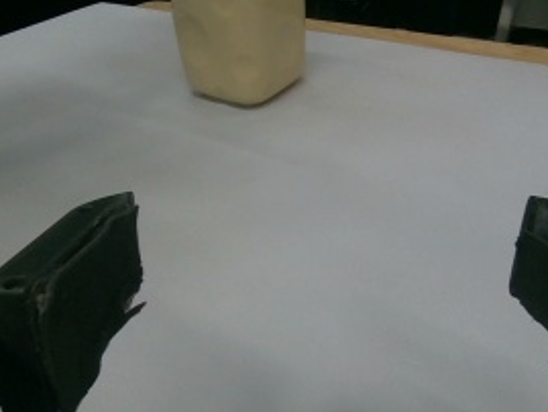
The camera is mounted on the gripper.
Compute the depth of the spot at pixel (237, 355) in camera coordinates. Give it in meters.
Its depth is about 0.179 m.

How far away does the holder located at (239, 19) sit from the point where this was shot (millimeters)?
It's roughly 297 mm from the lens.

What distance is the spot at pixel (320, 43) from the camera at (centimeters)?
I'd estimate 44.8 cm.

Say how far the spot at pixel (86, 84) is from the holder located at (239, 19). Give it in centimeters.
~19.1 cm

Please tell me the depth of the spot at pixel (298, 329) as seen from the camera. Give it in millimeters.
187 mm, roughly.

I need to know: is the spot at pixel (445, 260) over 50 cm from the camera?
no

